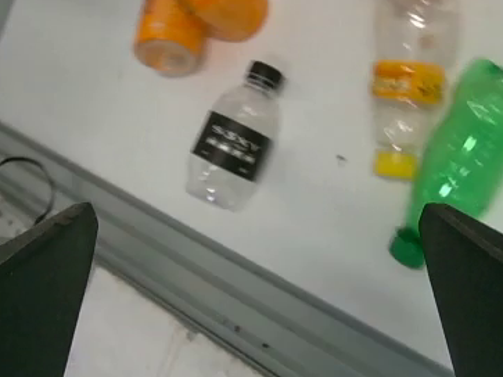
If the gripper were lined up over the green bottle at x=498, y=106 but meant to reach the black cap at x=263, y=74, which way should it shift in the image, left or right?
Answer: left
True or false: from the camera, it is false that the green bottle at x=498, y=106 is right of the black cap at x=263, y=74?
Answer: false
